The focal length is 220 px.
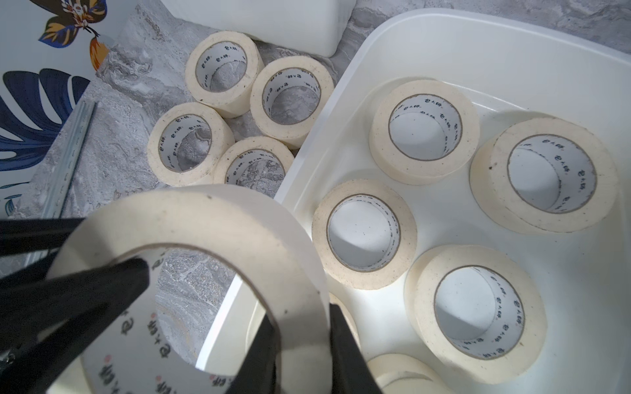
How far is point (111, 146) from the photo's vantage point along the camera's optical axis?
1.178 ft

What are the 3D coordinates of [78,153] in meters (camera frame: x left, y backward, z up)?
(0.373, -0.363, 0.060)

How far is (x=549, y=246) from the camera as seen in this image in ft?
0.834

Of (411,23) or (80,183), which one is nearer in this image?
(411,23)

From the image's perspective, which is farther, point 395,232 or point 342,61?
point 342,61

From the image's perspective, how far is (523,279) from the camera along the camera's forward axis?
0.720 feet

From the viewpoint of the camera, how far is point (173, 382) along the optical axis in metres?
0.106

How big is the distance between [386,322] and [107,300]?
268 mm

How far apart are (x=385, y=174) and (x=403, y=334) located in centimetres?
18.1

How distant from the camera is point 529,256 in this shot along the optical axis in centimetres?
25.5

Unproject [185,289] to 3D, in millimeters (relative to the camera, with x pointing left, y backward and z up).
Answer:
(160, -295, -121)

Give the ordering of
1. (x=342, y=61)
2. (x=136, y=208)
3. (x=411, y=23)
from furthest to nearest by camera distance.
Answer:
1. (x=342, y=61)
2. (x=411, y=23)
3. (x=136, y=208)

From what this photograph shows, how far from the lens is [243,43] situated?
1.114ft

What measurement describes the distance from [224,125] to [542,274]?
434mm

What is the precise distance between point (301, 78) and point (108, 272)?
316 millimetres

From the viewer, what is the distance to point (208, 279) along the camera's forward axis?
294 mm

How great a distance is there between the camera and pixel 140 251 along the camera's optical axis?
7.7cm

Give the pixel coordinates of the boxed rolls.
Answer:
[362, 187]
